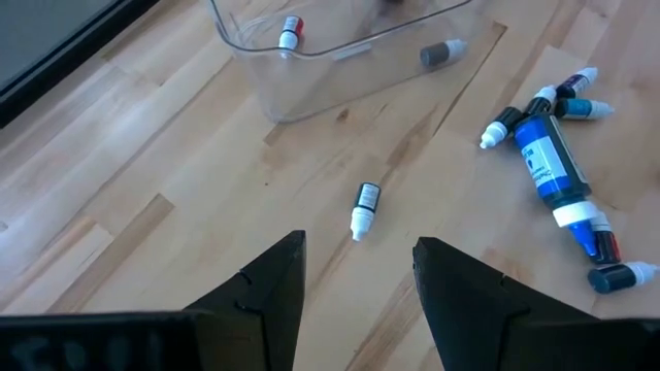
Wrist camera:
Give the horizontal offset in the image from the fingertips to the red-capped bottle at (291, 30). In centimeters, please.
About 5.4 centimeters left.
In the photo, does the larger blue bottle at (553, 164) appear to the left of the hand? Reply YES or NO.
NO.
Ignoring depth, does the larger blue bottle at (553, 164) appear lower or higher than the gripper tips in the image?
The larger blue bottle at (553, 164) is higher in the image.
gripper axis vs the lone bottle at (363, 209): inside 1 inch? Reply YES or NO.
NO.
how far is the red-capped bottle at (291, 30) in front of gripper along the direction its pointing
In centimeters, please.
About 28.3 centimeters along the axis.
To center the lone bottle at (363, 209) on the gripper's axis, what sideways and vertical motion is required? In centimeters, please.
It's 1.4 centimeters right and 5.4 centimeters down in the gripper's frame.
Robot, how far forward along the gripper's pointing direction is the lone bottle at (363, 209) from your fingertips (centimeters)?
About 15.5 centimeters, forward only.
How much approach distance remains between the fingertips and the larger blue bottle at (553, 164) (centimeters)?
16.4 centimeters ahead.
